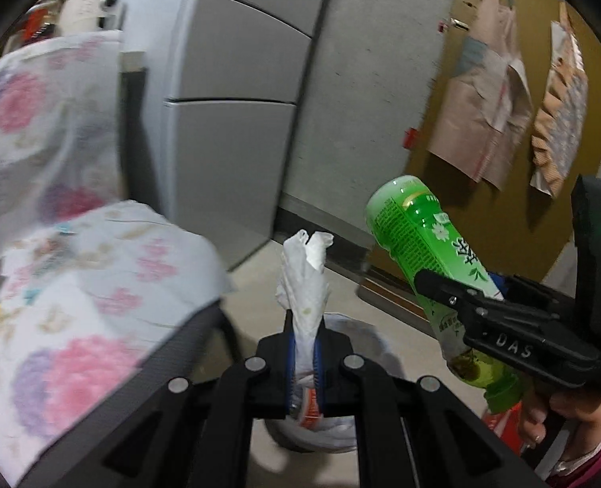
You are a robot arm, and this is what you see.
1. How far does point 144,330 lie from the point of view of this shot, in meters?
~0.158 m
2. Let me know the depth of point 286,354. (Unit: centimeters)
~8.0 cm
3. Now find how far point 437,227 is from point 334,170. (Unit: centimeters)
~80.8 cm
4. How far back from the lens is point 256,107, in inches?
~23.0 in
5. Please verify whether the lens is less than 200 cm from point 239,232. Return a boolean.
True
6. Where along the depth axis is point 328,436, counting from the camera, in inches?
~10.6 in
